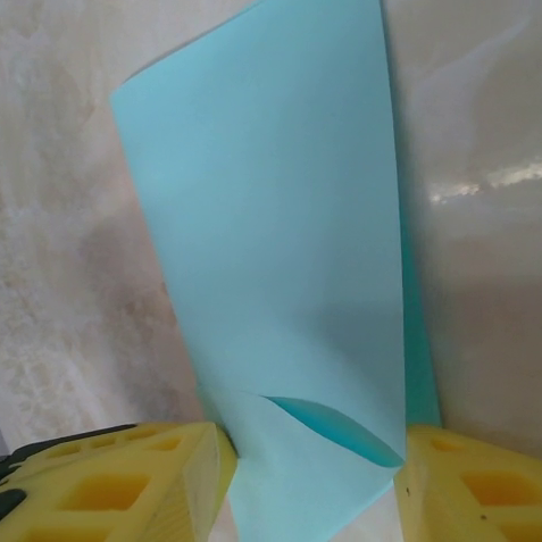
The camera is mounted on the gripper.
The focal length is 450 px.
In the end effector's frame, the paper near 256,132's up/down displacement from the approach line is 2.2 in up.
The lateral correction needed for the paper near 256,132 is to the left.
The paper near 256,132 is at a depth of 4.1 in.
